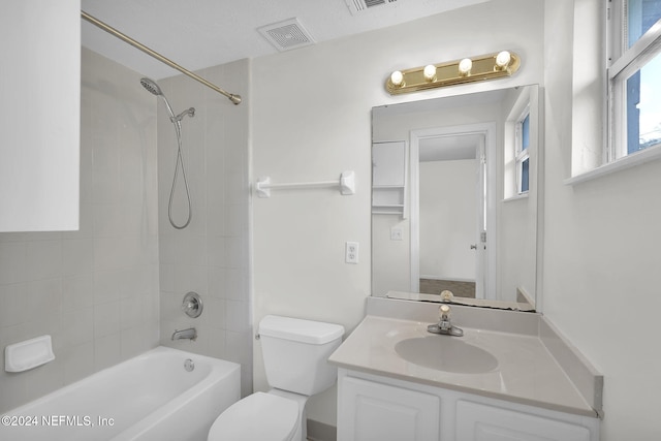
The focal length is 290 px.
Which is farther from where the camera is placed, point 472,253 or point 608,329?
point 472,253

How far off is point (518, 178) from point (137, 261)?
2456 mm

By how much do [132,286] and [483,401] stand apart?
7.27 ft

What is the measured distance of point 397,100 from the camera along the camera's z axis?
1552 millimetres

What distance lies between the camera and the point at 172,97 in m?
2.13

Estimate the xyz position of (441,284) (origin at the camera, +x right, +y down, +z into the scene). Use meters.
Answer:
(0.58, 0.34, 1.51)

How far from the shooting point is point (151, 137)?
2170 millimetres

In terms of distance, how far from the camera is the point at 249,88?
188 cm

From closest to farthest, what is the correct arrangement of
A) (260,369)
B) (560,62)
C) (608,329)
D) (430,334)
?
(608,329)
(560,62)
(430,334)
(260,369)

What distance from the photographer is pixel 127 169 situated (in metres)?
2.02

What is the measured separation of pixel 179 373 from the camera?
2016 millimetres

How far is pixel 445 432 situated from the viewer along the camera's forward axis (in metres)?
0.98

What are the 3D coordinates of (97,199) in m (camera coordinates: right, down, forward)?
(-1.49, -0.13, 1.84)

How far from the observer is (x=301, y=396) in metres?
1.58

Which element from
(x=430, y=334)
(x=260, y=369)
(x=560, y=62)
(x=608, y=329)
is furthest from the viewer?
(x=260, y=369)

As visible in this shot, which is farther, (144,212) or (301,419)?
(144,212)

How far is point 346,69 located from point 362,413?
1.69 metres

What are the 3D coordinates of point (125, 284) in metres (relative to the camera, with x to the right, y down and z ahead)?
(-1.43, 0.45, 2.01)

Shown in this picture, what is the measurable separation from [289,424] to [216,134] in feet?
5.80

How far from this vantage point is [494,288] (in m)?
1.42

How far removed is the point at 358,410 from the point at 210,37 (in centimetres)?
202

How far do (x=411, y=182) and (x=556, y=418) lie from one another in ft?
3.54

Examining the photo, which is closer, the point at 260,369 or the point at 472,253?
the point at 472,253
